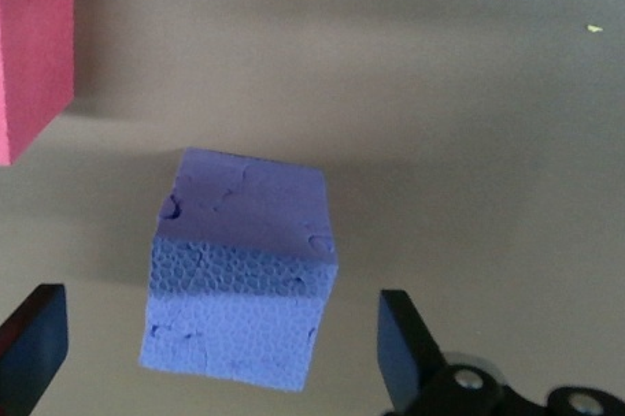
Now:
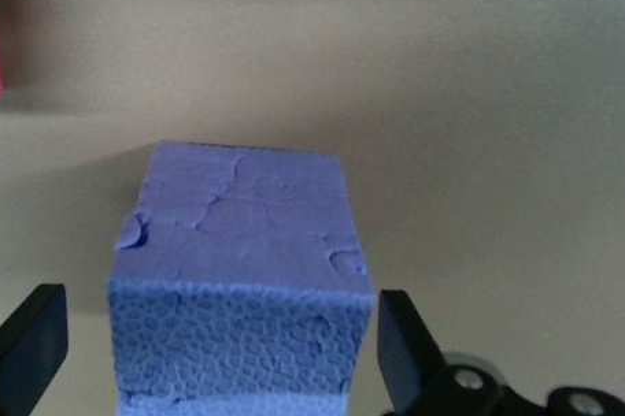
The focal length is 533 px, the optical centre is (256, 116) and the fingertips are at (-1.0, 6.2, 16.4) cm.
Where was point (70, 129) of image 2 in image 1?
[121, 131]
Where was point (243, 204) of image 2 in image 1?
[248, 198]
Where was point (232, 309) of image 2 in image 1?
[236, 267]
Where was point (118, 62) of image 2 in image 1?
[163, 85]
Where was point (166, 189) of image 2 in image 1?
[193, 181]
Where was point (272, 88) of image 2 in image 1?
[277, 114]
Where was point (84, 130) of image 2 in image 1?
[131, 133]
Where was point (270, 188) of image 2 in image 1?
[269, 189]
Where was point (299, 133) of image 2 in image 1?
[294, 151]
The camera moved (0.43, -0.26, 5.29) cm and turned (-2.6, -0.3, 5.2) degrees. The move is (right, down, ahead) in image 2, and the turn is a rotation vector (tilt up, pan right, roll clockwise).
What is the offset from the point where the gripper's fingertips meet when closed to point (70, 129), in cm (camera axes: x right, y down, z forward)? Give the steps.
Match in image 1: (121, 131)
Lens distortion: small
With the camera's turn undone = (121, 131) rotated by (2.6, 0.3, -5.2) degrees = (125, 119)
Disparity in x = 125 − 70 = 55 px
Pixels from centre = 125 − 256 = -131 px
Depth = (focal length × move right − pixels from centre × move ahead) / disparity = (533 × 0.43 − (-131) × 5.29) / 55 = (229.19 − (-692.99)) / 55 = 922.18 / 55 = 16.8 cm
Right of the camera = (x − centre x) × depth / focal length = (70 − 256) × 16.8 / 533 = -5.9 cm
Down from the camera = (y − centre y) × depth / focal length = (129 − 116) × 16.8 / 533 = 0.4 cm
From the fingertips = (right, down, depth) − fingertips = (-5.9, 0.4, 16.8) − (-1.0, 6.2, 16.4) = (-4.9, -5.8, 0.4) cm
Between the fingers? no
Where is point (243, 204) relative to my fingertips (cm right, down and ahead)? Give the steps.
Match in image 1: (248, 198)
Lens distortion: small
With the camera's turn undone = (248, 198) rotated by (2.6, 0.3, -5.2) degrees = (257, 174)
Disparity in y = 174 − 204 = -30 px
Pixels from centre = 174 − 116 = 58 px
Depth = (focal length × move down − pixels from centre × move ahead) / disparity = (533 × (-0.26) − 58 × 5.29) / (-30) = (-138.58 − 306.82) / (-30) = -445.4 / (-30) = 14.8 cm
Right of the camera = (x − centre x) × depth / focal length = (243 − 256) × 14.8 / 533 = -0.4 cm
Down from the camera = (y − centre y) × depth / focal length = (204 − 116) × 14.8 / 533 = 2.4 cm
From the fingertips = (right, down, depth) − fingertips = (-0.4, 2.4, 14.8) − (-1.0, 6.2, 16.4) = (0.6, -3.8, -1.6) cm
Between the fingers? no
